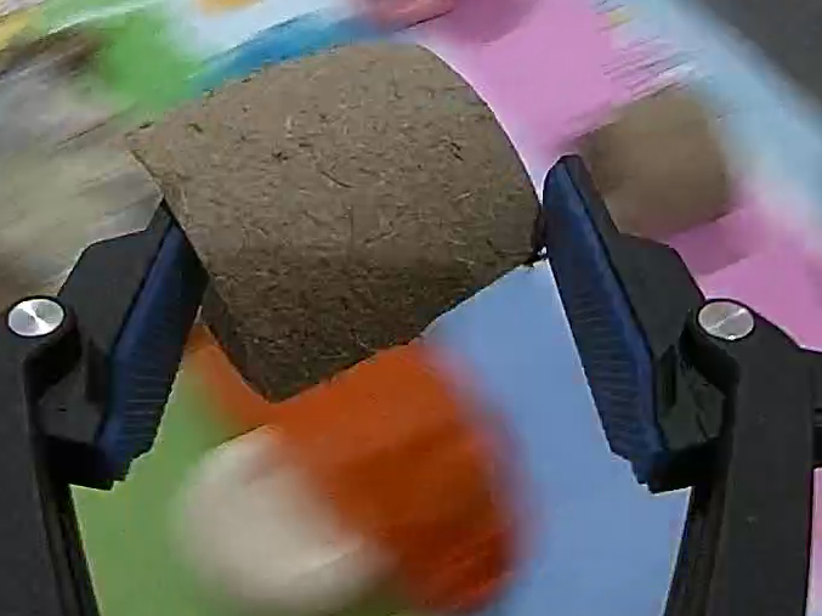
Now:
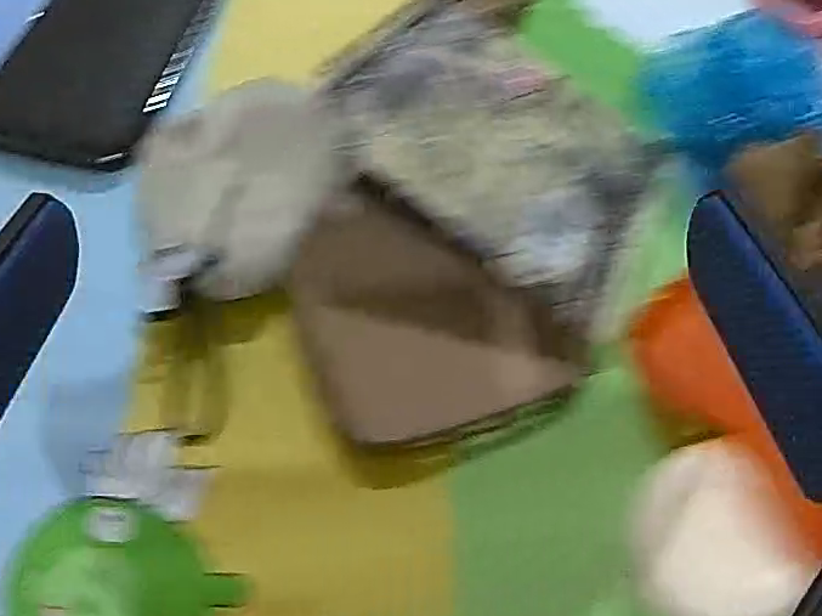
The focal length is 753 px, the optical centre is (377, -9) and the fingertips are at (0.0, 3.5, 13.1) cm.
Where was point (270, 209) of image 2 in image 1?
out of view
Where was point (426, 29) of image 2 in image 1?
out of view
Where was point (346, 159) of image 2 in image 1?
out of view
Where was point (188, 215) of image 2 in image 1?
out of view
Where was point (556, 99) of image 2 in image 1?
[112, 133]
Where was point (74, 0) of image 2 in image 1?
out of view
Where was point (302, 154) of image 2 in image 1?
out of view
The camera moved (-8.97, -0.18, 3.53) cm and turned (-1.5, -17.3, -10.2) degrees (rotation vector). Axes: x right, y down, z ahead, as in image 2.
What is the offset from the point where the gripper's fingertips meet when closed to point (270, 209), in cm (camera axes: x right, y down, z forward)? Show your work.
In image 1: out of view, so can't triangulate
Estimated depth: about 23.7 cm
Right of the camera: about -3.5 cm
Down from the camera: about 7.1 cm
From the fingertips = (right, down, depth) - fingertips = (-3.5, 7.1, 23.7) - (0.0, 3.5, 13.1) = (-3.5, 3.6, 10.6) cm
Is that point where the fingertips would close? no
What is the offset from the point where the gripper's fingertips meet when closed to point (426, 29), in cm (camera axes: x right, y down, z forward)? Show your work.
In image 1: out of view, so can't triangulate
Estimated depth: about 27.6 cm
Right of the camera = (x - centre x) * depth / focal length = (426 - 377) * 27.6 / 753 = 1.8 cm
Down from the camera = (y - centre y) * depth / focal length = (29 - (-9)) * 27.6 / 753 = 1.4 cm
From the fingertips = (right, down, depth) - fingertips = (1.8, 1.4, 27.6) - (0.0, 3.5, 13.1) = (1.8, -2.1, 14.5) cm
Is that point where the fingertips would close? no
